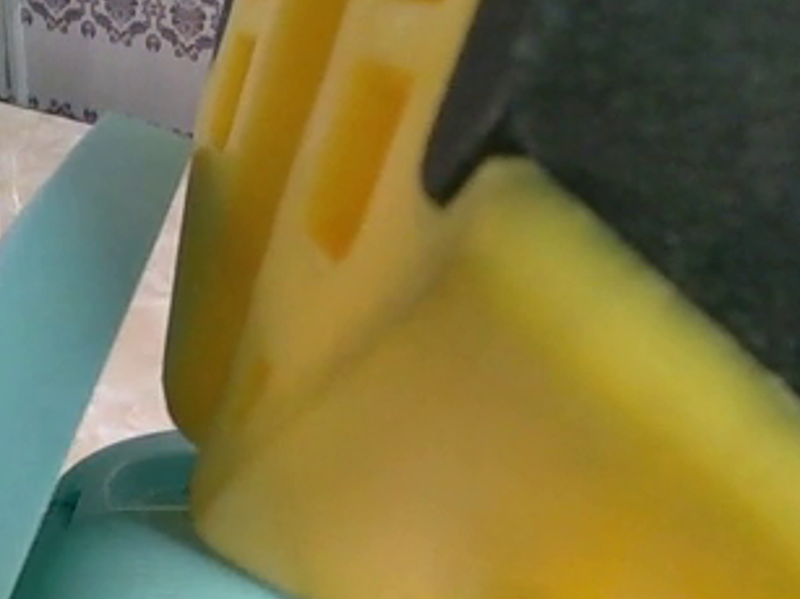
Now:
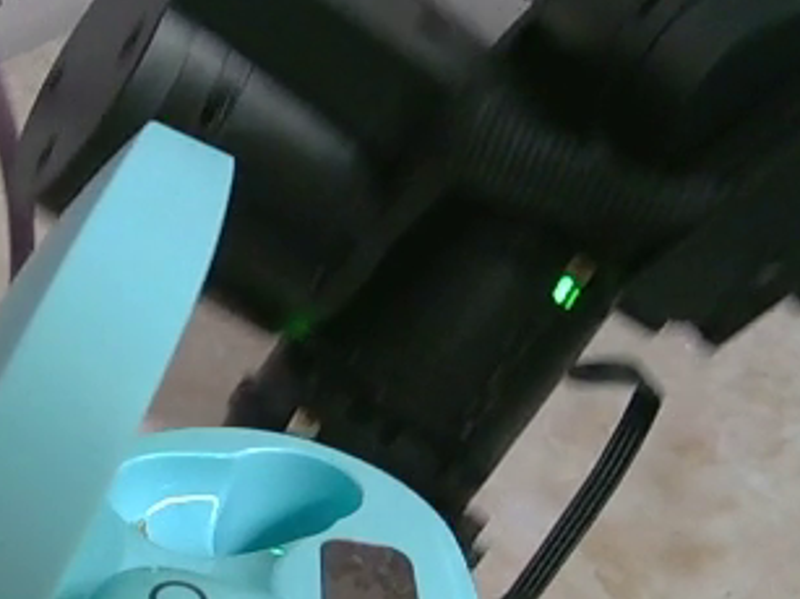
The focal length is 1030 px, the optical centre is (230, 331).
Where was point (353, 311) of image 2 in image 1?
out of view
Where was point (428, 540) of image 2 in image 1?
moved
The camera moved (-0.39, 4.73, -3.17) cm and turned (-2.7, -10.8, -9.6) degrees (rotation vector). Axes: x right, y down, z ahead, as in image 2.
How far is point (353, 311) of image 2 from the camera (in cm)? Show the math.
In image 1: out of view, so can't triangulate
Estimated depth ~ 21.3 cm
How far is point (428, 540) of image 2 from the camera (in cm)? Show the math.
In image 1: it moved, so can't triangulate
Estimated depth ~ 9.4 cm
